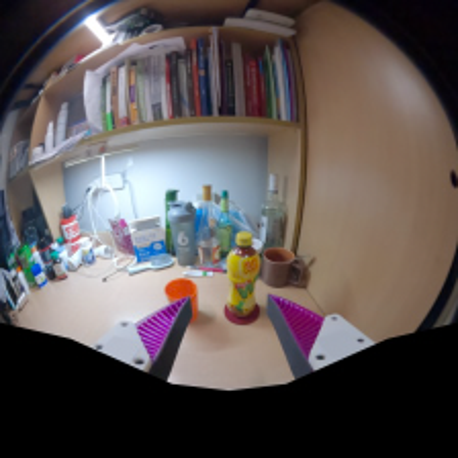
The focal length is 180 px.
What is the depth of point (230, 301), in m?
0.39
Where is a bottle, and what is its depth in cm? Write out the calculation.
Position in the image: (244, 262)
Endpoints: (227, 277), (256, 277)
Size in pixels = 256 - 227 = 29 px
Real size ≈ 5.8 cm
Depth = focal length * real size / size in pixels = 180 * 5.8 / 29 = 36.0 cm
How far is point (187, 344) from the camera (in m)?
0.33
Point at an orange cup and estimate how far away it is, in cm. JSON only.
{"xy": [178, 289], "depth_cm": 40.9}
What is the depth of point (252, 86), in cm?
38.4
